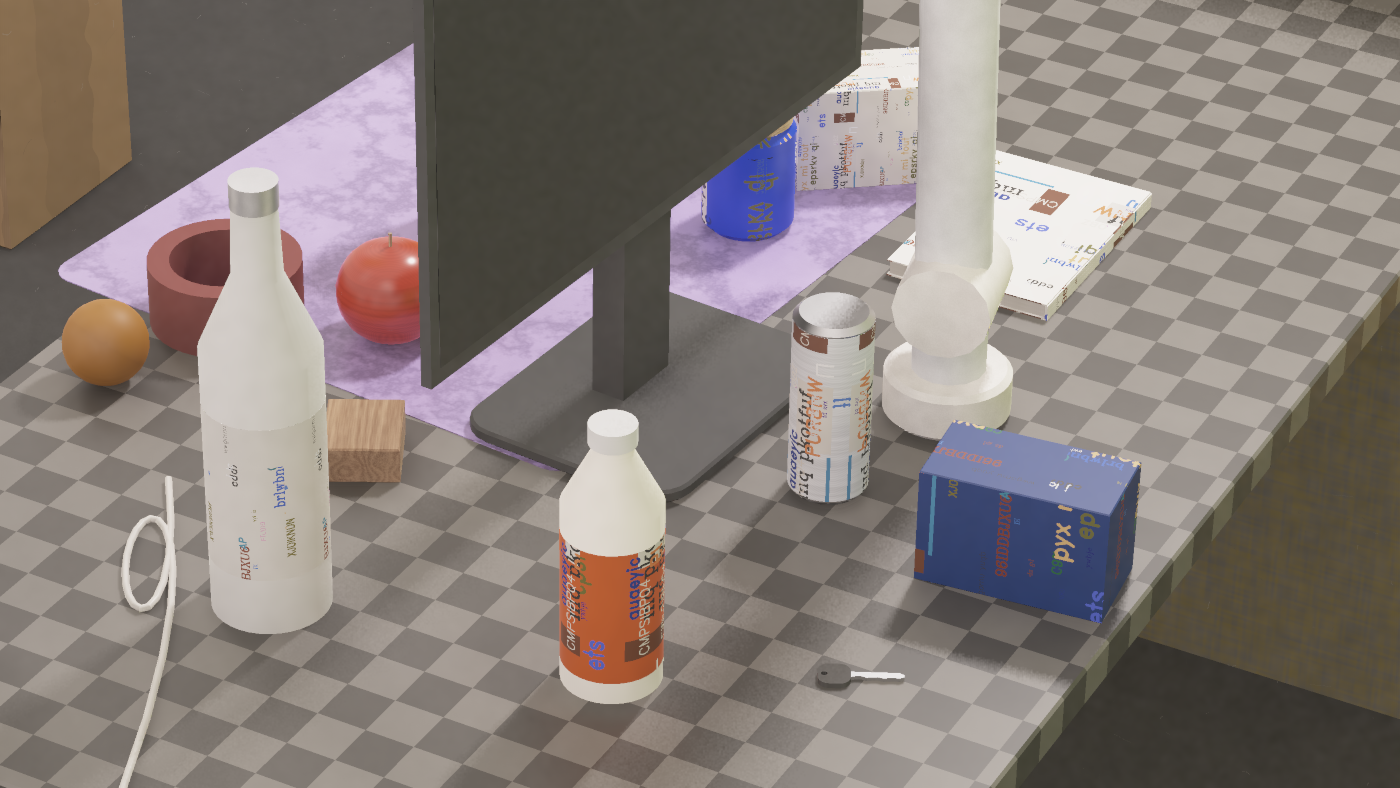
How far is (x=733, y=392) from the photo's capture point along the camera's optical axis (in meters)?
2.865

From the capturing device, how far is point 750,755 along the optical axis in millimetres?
2546

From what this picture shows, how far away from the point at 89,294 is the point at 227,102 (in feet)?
1.372

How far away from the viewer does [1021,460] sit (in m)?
2.671

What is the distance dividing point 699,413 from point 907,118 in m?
0.364

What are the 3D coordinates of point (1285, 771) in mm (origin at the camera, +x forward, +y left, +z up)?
(3673, -503, -324)

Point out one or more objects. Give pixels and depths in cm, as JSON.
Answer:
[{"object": "key", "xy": [844, 676], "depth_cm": 260.8}, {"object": "can", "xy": [830, 398], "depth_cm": 272.3}]

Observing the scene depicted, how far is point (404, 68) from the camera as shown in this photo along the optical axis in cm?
326.4

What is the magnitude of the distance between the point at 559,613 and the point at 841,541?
9.26 inches

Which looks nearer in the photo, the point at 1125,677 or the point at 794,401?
the point at 794,401

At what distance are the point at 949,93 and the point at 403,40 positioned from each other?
212.7 cm

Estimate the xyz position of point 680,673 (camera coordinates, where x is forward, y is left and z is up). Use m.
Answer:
(2.614, 0.012, -0.171)

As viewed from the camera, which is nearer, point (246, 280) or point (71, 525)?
point (246, 280)

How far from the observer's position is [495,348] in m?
2.926

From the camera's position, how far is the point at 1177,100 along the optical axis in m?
3.243

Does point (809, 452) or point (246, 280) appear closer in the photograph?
point (246, 280)

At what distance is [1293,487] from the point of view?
367.6 cm

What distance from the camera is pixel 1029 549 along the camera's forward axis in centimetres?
265.7
